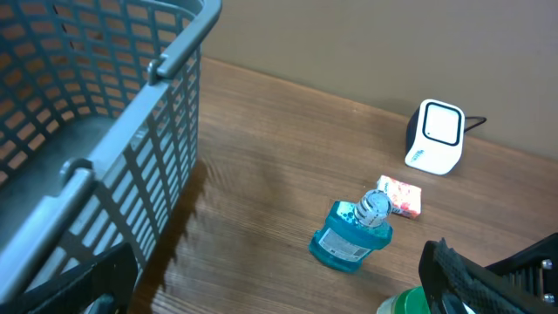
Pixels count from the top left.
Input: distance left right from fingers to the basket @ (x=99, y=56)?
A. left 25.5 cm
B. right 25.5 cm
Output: A
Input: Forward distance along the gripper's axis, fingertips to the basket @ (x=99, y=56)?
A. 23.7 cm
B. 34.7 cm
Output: B
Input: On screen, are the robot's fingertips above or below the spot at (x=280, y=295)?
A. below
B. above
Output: B
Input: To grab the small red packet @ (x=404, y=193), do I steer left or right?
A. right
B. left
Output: A
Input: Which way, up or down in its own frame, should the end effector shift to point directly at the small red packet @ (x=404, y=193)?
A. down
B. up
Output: A
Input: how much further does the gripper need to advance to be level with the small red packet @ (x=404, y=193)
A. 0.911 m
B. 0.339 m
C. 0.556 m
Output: B
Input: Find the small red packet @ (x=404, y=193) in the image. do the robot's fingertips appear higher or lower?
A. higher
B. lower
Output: B
